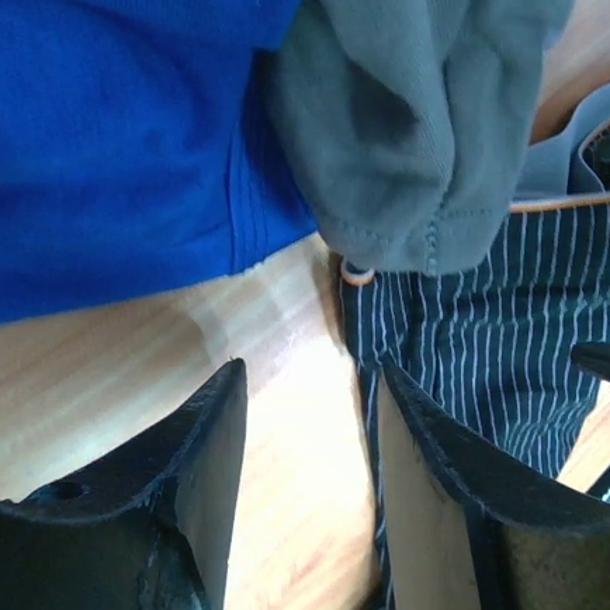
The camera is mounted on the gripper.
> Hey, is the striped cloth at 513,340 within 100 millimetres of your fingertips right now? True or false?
true
